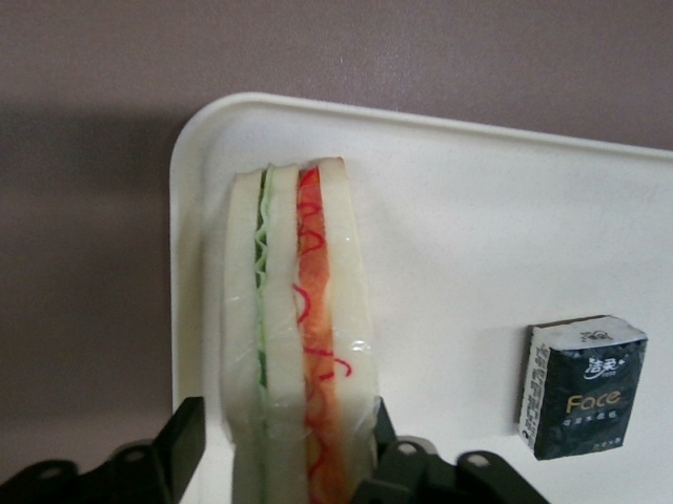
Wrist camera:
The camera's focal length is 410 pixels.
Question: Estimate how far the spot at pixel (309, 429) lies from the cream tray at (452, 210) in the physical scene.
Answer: 12.6 centimetres

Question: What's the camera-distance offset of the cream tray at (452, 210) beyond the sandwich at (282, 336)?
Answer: 7.4 centimetres

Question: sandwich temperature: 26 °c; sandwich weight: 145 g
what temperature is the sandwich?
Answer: the sandwich is at 26 °c.

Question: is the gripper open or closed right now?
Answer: it's open, with its two black jaws spread apart.

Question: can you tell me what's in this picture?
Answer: a wrapped sandwich and a small dark packet sit on a white tray on a brownish surface, with black gripper jaws at the bottom edge.

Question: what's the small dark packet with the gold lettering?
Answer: it looks like a small pack of tissues with "face" printed on it.

